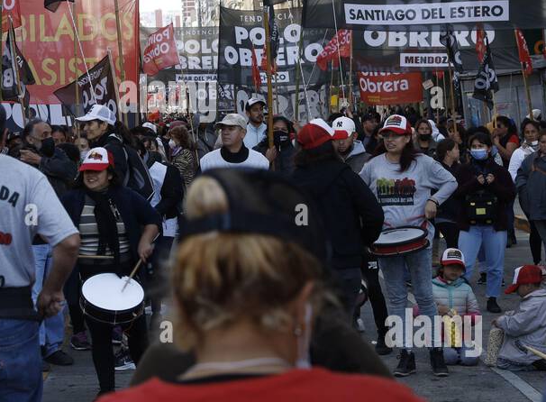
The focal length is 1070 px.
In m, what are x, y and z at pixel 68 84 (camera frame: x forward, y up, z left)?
(20.61, 2.29, 4.02)

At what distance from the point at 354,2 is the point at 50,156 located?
15.8 ft

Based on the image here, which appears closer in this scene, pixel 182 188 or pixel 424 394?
pixel 424 394

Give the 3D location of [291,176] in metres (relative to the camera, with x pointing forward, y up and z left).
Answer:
(8.33, 0.19, -0.14)

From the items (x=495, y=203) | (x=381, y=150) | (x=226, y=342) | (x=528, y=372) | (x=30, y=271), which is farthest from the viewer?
(x=381, y=150)

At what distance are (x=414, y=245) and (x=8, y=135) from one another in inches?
280

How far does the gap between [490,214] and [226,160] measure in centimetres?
330

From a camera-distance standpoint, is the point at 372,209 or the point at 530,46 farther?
the point at 530,46

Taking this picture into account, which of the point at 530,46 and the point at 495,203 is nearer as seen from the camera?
the point at 495,203

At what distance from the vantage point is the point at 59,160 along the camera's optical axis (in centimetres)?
974

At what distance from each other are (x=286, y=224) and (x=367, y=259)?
6492 millimetres

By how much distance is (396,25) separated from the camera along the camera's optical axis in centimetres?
921

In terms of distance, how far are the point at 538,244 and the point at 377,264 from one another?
4143 mm

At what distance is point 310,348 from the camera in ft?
10.1

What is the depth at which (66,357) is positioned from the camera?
8.94 m

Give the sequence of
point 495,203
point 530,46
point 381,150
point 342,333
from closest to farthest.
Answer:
point 342,333, point 495,203, point 381,150, point 530,46

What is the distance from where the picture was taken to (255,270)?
187 centimetres

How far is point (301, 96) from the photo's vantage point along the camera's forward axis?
33024 mm

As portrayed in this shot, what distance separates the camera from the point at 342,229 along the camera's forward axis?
7.51 m

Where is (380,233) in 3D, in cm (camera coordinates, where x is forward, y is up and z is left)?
(820, -24, -81)

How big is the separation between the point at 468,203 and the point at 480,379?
3.31 metres

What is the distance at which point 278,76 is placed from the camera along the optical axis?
33.2 m

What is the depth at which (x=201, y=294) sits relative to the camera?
188 centimetres
